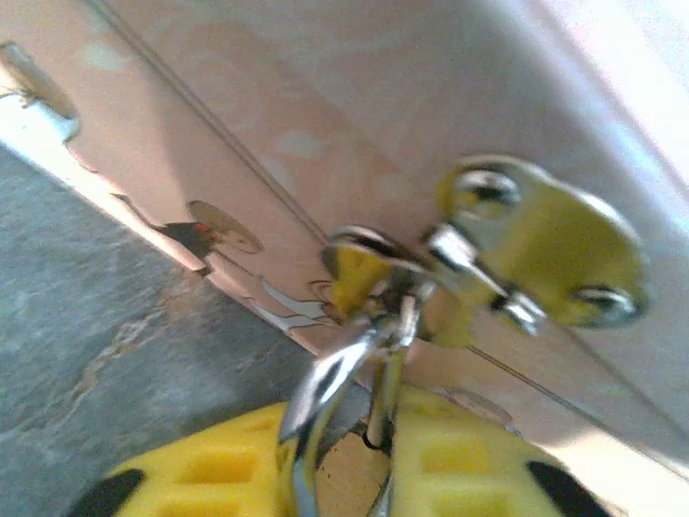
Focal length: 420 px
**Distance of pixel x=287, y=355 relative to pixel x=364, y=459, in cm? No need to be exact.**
My estimate is 3 centimeters.

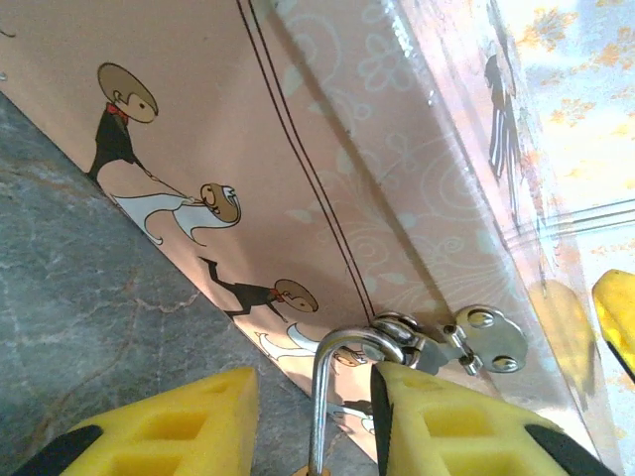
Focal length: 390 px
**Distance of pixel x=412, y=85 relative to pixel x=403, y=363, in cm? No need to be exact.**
My estimate is 7 centimeters.

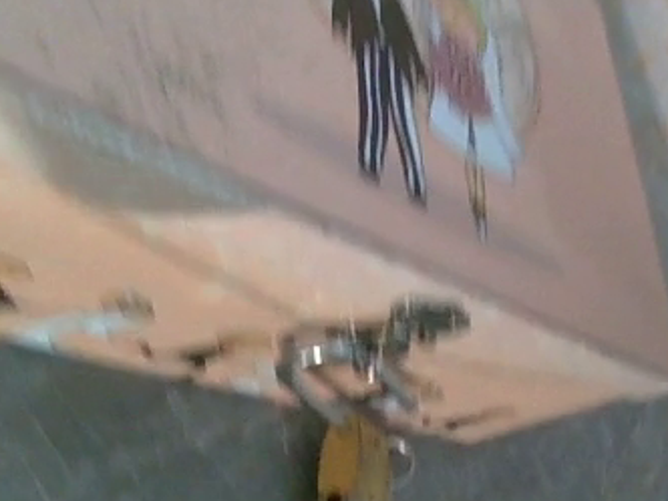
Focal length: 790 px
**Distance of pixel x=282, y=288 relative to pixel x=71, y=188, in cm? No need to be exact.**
My estimate is 5 centimeters.

